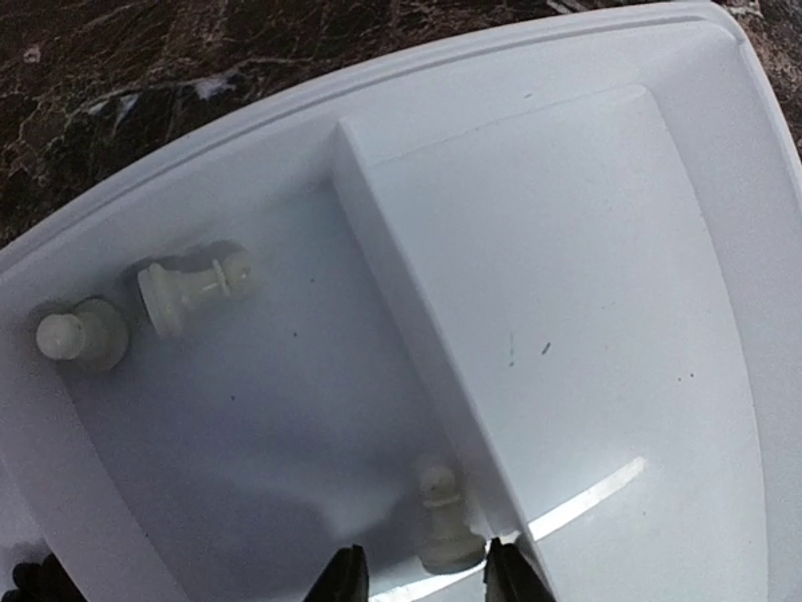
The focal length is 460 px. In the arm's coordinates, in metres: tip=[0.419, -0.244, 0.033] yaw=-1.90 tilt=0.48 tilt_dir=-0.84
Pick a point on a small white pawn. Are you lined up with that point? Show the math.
Small white pawn: pixel (452, 549)
Where the gripper would land: (423, 558)
Gap right in the image ≈ 0.005 m
Gap up in the image ≈ 0.004 m
Image right, in the arm's axes = (cos(yaw), sin(yaw)) = (cos(-1.90), sin(-1.90)) = (-0.323, -0.946)
Image up, in the arm's axes = (-sin(yaw), cos(yaw)) = (0.946, -0.323)
Move = gap right * image right + gap up * image up = 0.005 * (-0.323, -0.946) + 0.004 * (0.946, -0.323) = (0.002, -0.006) m
Target = tip + move = (0.419, -0.244) + (0.002, -0.006) = (0.421, -0.250) m
Distance to move = sqrt(0.002^2 + (-0.006)^2) = 0.006 m
Lined up (within 0.02 m)? 0.006 < 0.02, so yes
